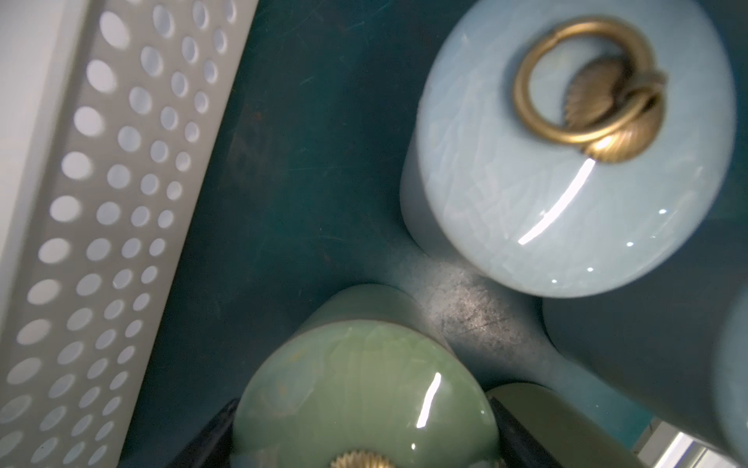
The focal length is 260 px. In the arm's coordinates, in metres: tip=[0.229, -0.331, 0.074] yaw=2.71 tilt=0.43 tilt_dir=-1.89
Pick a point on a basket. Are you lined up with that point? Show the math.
Basket: pixel (122, 194)
Going straight down, the gripper lands at: (374, 336)
Gap right in the image: about -0.092 m
Gap up in the image: about 0.071 m
Image right, in the arm's axes = (cos(yaw), sin(yaw)) = (cos(2.71), sin(2.71)) = (-0.908, 0.418)
Image up, in the arm's axes = (-sin(yaw), cos(yaw)) = (-0.418, -0.908)
Move = gap right * image right + gap up * image up = -0.092 * (-0.908, 0.418) + 0.071 * (-0.418, -0.908) = (0.054, -0.103) m
Target = tip + move = (0.229, -0.331) + (0.054, -0.103) = (0.283, -0.434) m
Distance to move = sqrt(0.054^2 + (-0.103)^2) = 0.116 m
Lined up (within 0.02 m)? 0.116 >= 0.02, so no
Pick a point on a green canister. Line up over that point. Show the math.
Green canister: pixel (356, 385)
Going straight down, the gripper lands at: (374, 336)
Gap right in the image: about -0.002 m
Gap up in the image: about 0.020 m (measured in the arm's xy plane; from this camera angle, the point appears below the landing spot)
Image right, in the arm's axes = (cos(yaw), sin(yaw)) = (cos(2.71), sin(2.71)) = (-0.908, 0.418)
Image up, in the arm's axes = (-sin(yaw), cos(yaw)) = (-0.418, -0.908)
Move = gap right * image right + gap up * image up = -0.002 * (-0.908, 0.418) + 0.020 * (-0.418, -0.908) = (-0.007, -0.019) m
Target = tip + move = (0.229, -0.331) + (-0.007, -0.019) = (0.222, -0.350) m
Distance to move = sqrt((-0.007)^2 + (-0.019)^2) = 0.02025 m
Lined up before moving (within 0.02 m)? 0.02025 >= 0.02, so no
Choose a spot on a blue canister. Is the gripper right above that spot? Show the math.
Blue canister: pixel (566, 162)
Going straight down, the gripper lands at: (374, 336)
Gap right in the image: about 0.047 m
Gap up in the image: about 0.071 m
Image right, in the arm's axes = (cos(yaw), sin(yaw)) = (cos(2.71), sin(2.71)) = (-0.908, 0.418)
Image up, in the arm's axes = (-sin(yaw), cos(yaw)) = (-0.418, -0.908)
Move = gap right * image right + gap up * image up = 0.047 * (-0.908, 0.418) + 0.071 * (-0.418, -0.908) = (-0.072, -0.045) m
Target = tip + move = (0.229, -0.331) + (-0.072, -0.045) = (0.157, -0.376) m
Distance to move = sqrt((-0.072)^2 + (-0.045)^2) = 0.085 m
Lined up (within 0.02 m)? 0.085 >= 0.02, so no
